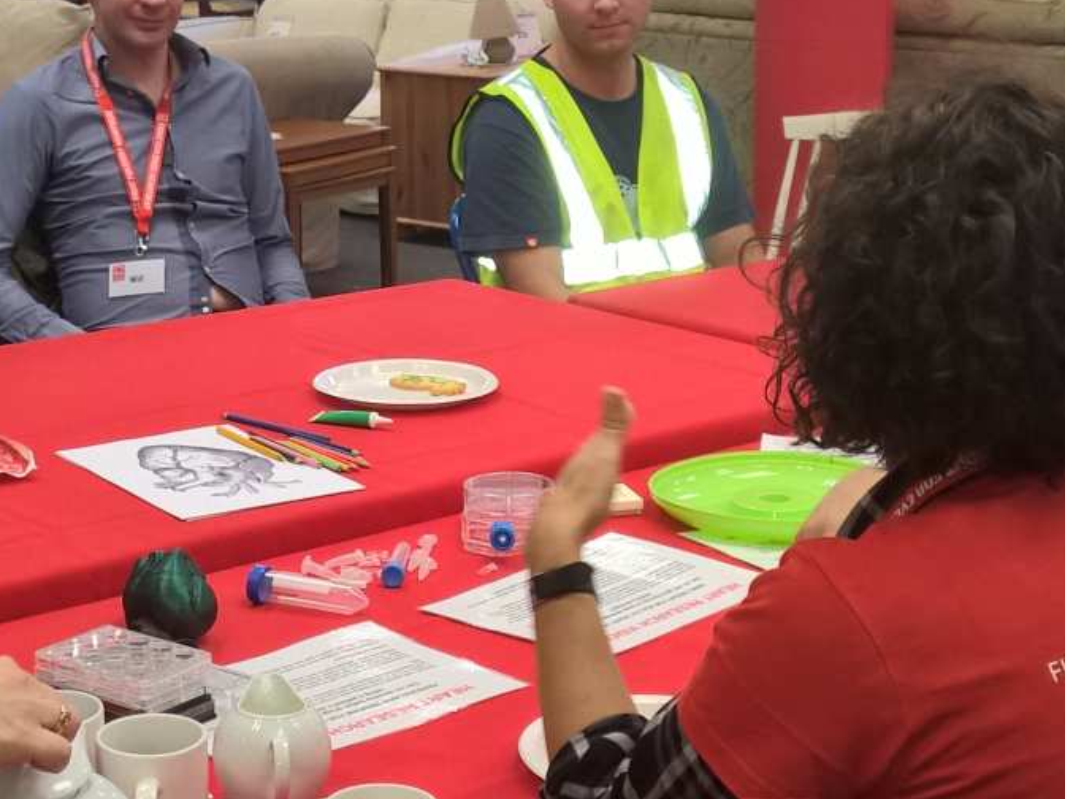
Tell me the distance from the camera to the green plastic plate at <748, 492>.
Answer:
2.52 m
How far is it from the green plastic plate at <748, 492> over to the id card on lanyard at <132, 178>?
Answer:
1.59 m
